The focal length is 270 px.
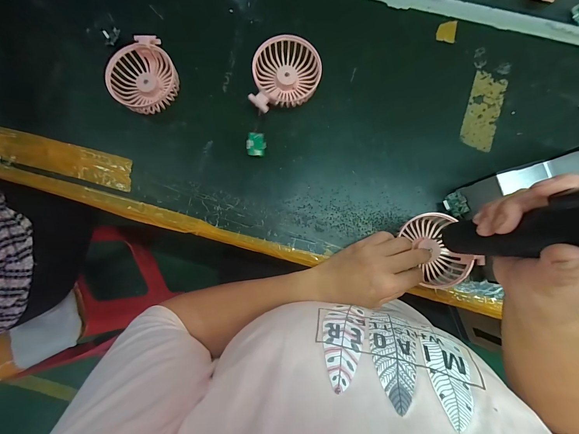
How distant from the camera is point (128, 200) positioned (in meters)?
0.368

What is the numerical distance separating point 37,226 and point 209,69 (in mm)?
403

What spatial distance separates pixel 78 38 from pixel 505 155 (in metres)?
0.618

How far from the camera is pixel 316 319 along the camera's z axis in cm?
26.2

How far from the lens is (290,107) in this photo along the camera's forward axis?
37.5 cm

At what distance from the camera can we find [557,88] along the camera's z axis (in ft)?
1.218

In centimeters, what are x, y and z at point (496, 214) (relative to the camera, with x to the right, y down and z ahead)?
(15.8, -0.2, 20.5)

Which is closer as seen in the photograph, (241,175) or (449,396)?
(449,396)

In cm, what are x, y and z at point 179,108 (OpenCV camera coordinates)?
(-15.7, -15.5, 38.4)

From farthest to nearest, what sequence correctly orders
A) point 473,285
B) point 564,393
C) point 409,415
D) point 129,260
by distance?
point 129,260 → point 473,285 → point 564,393 → point 409,415

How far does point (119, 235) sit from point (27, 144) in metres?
0.464

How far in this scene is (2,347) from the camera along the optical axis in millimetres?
577

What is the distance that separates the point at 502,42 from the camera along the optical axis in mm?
377

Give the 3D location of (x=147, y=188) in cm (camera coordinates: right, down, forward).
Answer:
(-19.6, -4.0, 37.3)

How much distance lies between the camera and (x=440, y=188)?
1.194 ft

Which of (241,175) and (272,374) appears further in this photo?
(241,175)

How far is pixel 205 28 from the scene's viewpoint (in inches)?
15.58

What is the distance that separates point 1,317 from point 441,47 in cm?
78.9

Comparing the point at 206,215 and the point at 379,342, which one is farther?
the point at 206,215

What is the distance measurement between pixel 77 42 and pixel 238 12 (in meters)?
0.234

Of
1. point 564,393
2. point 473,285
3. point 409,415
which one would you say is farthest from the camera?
point 473,285

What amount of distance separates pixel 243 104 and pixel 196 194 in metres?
0.143

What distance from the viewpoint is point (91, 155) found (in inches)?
14.77
